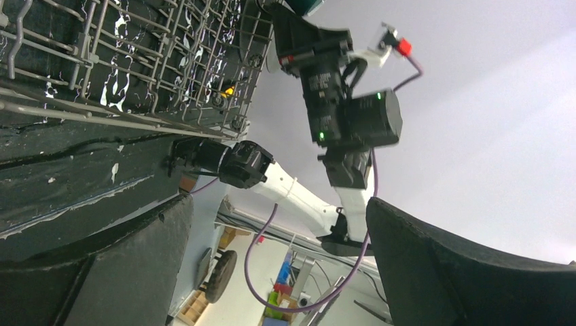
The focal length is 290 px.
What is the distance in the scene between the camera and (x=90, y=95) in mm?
310

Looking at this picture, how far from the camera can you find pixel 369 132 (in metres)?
0.387

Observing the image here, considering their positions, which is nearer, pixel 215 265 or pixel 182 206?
pixel 182 206

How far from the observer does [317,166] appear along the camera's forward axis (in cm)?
84.8

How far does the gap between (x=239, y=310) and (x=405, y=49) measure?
2.829 meters

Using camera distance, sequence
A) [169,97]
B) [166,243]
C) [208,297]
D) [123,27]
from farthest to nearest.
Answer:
[208,297] > [169,97] > [123,27] > [166,243]

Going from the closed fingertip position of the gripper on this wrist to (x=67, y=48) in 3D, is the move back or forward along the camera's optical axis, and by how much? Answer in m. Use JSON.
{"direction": "forward", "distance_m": 0.108}

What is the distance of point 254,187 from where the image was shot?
0.568m

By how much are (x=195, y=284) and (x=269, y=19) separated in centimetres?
80.1

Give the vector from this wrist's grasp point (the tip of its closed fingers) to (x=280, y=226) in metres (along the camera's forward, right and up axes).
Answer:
(0.758, -0.003, -0.169)

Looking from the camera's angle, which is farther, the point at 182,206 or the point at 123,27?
the point at 123,27

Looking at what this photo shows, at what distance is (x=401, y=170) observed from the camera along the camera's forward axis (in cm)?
79.3

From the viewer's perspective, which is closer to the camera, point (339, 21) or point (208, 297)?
point (339, 21)

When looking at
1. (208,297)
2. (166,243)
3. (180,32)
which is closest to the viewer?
(166,243)

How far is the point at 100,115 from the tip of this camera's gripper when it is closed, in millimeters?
284

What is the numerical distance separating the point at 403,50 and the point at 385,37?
34 mm

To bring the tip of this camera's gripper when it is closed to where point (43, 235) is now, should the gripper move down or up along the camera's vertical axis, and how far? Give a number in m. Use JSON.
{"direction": "down", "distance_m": 0.057}

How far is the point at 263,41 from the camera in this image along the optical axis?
0.628 m

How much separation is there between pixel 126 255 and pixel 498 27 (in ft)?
2.869

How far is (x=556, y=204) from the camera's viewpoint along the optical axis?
72.1 centimetres

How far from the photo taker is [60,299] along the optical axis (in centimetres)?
6.1

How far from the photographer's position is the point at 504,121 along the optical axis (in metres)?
0.707

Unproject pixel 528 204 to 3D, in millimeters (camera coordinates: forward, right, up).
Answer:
(736, 624, -97)

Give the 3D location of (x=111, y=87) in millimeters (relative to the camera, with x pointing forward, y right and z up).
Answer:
(335, -197, 90)

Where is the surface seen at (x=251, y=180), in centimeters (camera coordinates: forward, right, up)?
(54.6, -5.8, -2.8)

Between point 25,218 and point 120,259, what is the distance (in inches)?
11.59

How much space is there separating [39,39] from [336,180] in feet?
1.272
